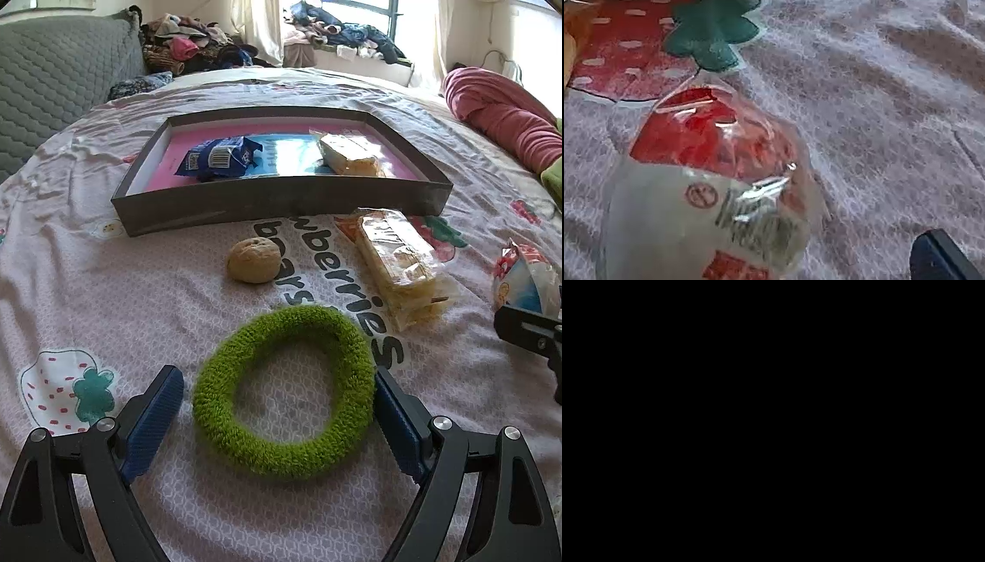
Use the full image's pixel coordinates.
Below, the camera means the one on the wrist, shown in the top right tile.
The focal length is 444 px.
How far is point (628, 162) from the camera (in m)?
0.097
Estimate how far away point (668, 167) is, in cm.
9.4
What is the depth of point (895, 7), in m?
0.187
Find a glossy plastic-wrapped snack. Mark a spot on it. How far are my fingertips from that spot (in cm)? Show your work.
Where the fingertips would meet: pixel (735, 230), depth ≈ 12.9 cm
Glossy plastic-wrapped snack: pixel (710, 227), depth ≈ 8.8 cm
Forward = object depth − fingertip depth = 8.8 − 12.9 = -4.1 cm
Right of the fingertips ≈ -0.5 cm
Down from the fingertips ≈ -1.2 cm
Total distance = √(forward² + right² + down²) = √((-4.1)² + (-0.5)² + (-1.2)²) = 4.3 cm
